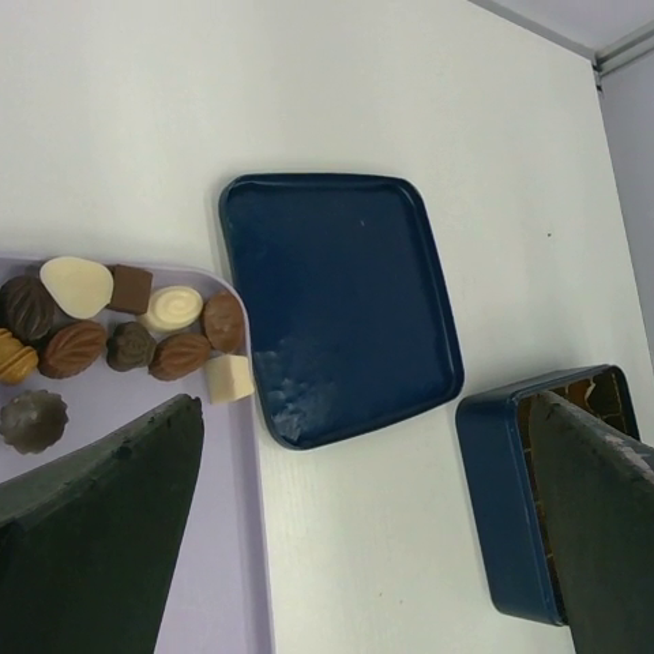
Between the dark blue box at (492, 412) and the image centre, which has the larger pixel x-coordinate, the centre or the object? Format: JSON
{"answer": "the object"}
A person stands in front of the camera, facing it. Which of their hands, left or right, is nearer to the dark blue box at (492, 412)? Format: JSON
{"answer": "left"}
